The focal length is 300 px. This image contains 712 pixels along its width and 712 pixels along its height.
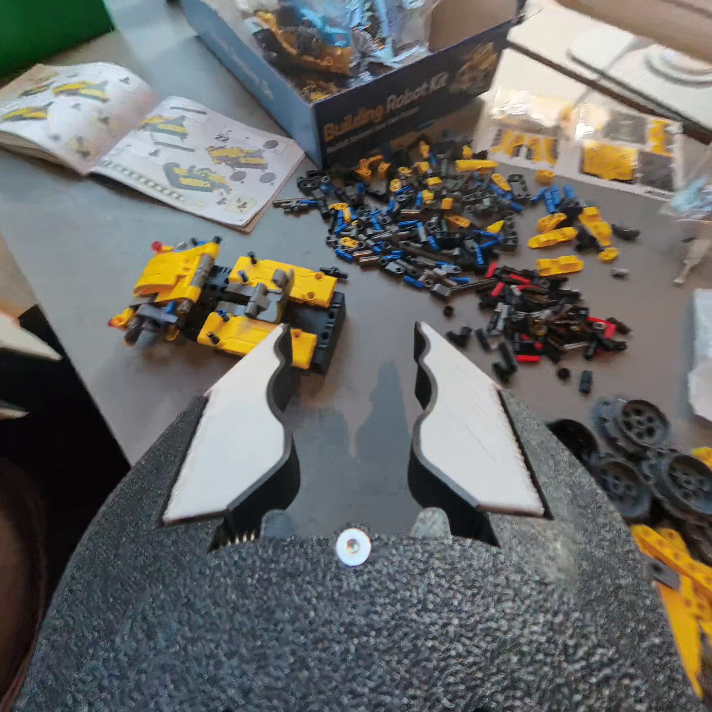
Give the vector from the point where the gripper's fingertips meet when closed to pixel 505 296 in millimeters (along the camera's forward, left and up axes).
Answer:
(82, -118, 32)

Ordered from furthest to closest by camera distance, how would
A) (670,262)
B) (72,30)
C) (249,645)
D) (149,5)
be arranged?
(149,5) > (72,30) > (670,262) > (249,645)

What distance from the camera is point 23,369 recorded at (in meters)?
0.326

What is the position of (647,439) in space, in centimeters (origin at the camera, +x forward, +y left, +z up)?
(18.5, -18.1, -5.2)

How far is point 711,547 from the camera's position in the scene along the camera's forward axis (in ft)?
0.530

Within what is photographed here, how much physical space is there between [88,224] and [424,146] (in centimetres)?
32.2

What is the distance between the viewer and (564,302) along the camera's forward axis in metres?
0.222

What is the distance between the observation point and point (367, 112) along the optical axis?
269 mm

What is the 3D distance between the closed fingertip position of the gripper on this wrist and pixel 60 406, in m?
0.381

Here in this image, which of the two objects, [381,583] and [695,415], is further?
[695,415]

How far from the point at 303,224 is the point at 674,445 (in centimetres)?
31.9

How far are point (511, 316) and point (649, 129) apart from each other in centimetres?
30.2

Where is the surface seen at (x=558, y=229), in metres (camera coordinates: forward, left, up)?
(0.261, -0.176, 0.110)

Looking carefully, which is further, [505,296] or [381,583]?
[505,296]

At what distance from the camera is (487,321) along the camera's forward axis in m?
0.231

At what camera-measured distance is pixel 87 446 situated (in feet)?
1.085

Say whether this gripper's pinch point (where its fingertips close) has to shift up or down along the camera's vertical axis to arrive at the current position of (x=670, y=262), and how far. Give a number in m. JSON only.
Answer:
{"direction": "up", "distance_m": 0.064}

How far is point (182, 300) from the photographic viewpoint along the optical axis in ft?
0.594

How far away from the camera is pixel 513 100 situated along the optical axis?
337mm

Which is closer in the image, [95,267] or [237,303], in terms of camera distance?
[237,303]

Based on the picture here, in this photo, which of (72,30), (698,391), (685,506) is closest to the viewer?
(685,506)

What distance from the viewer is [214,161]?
0.967 ft

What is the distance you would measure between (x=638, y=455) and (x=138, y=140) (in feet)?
1.584

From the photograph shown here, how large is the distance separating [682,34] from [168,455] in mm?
487

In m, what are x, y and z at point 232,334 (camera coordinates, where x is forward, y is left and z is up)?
(0.192, 0.079, 0.014)

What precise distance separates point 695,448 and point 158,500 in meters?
0.292

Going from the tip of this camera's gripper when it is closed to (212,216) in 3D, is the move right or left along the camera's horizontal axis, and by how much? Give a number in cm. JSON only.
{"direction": "left", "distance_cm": 12.8}
